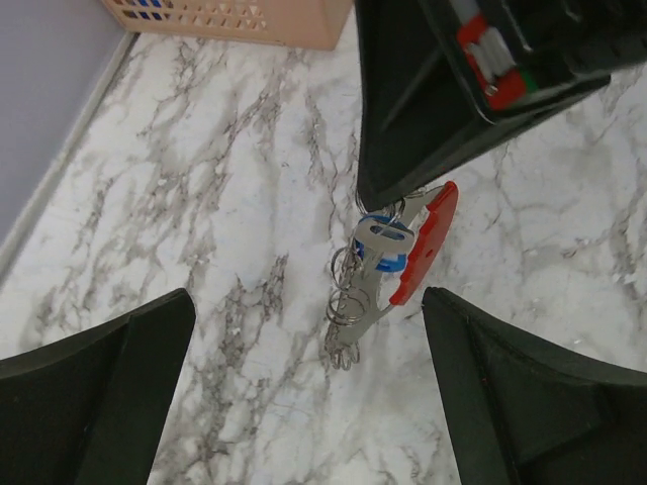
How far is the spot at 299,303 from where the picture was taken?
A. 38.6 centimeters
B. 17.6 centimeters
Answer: A. 38.6 centimeters
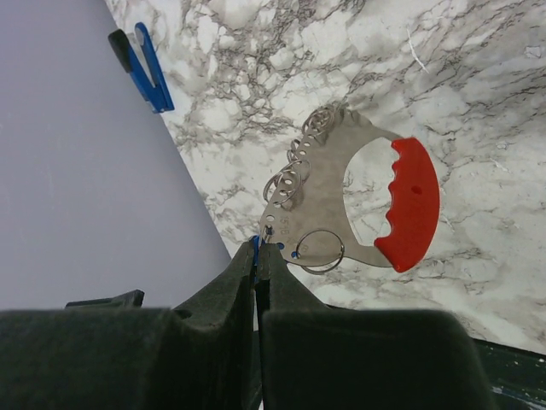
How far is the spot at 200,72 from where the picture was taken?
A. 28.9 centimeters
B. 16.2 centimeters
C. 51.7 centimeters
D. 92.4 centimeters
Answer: C. 51.7 centimeters
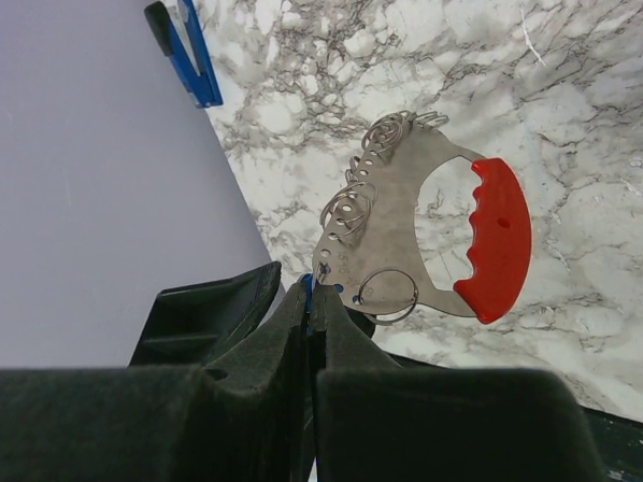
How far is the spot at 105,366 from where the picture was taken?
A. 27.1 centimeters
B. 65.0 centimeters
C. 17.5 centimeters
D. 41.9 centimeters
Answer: B. 65.0 centimeters
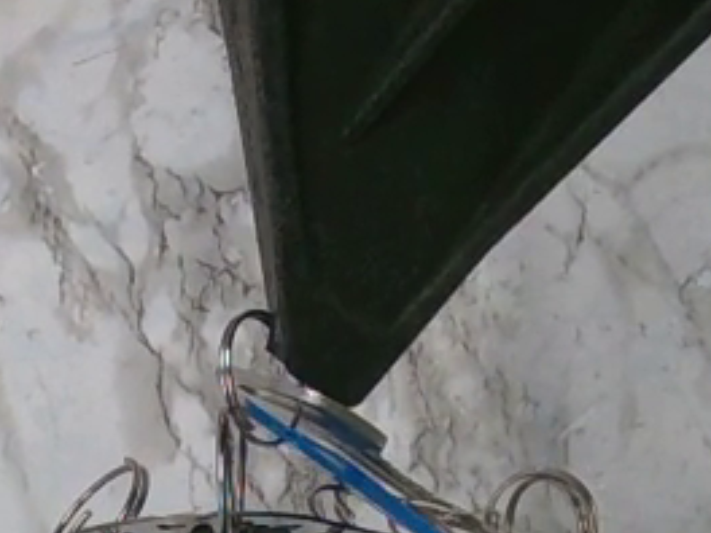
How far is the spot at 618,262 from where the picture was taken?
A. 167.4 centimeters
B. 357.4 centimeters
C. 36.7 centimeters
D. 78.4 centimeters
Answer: C. 36.7 centimeters
